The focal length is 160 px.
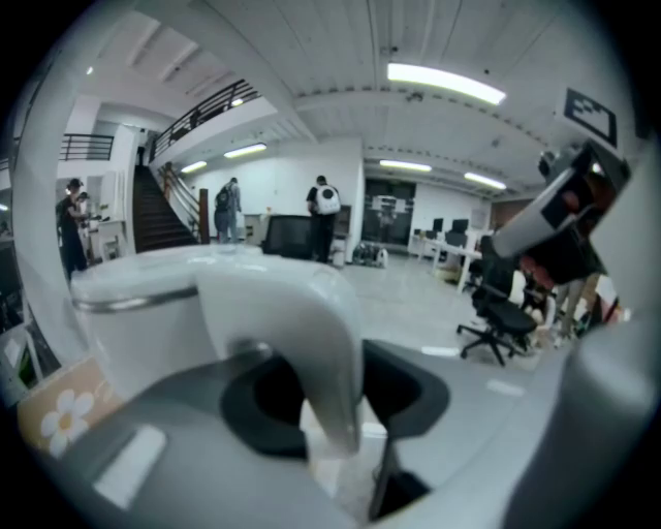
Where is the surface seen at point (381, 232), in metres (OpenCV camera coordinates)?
(1.740, -1.123, 5.196)

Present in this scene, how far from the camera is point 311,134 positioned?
2.44 m

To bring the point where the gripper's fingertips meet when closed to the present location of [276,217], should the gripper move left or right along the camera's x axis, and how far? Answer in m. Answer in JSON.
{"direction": "left", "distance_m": 0.504}

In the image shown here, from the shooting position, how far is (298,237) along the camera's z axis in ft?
4.22

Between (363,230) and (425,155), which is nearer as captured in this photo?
(425,155)

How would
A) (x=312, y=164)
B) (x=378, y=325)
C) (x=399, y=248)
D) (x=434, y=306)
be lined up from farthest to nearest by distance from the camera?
(x=399, y=248)
(x=312, y=164)
(x=434, y=306)
(x=378, y=325)

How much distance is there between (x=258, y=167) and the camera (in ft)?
10.34

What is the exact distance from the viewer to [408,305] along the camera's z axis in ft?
6.11

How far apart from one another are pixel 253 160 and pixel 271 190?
3.215ft

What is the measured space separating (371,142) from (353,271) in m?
2.88

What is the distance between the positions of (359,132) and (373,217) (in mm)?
2895

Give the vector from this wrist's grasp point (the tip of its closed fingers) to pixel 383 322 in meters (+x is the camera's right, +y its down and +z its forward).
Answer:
(0.527, 0.538, 1.388)

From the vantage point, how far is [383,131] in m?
2.38

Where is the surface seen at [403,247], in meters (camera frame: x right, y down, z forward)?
(2.520, -0.628, 5.157)

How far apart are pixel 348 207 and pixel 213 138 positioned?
315.8 centimetres

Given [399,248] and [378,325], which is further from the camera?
[399,248]

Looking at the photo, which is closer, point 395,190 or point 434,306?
point 434,306

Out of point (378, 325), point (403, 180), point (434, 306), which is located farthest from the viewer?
point (403, 180)

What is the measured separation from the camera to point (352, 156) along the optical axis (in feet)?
9.06

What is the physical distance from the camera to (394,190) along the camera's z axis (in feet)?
15.55

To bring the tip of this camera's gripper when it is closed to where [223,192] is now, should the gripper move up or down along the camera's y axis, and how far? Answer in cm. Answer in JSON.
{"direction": "up", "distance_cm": 133.7}

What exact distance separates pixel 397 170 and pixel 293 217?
4.32 m

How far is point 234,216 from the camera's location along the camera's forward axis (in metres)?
2.52

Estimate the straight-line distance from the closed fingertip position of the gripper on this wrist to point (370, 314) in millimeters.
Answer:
1647

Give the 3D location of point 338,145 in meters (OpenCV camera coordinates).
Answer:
(0.141, -2.482, 2.743)

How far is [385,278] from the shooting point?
2734mm

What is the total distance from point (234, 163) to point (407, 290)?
4848 mm
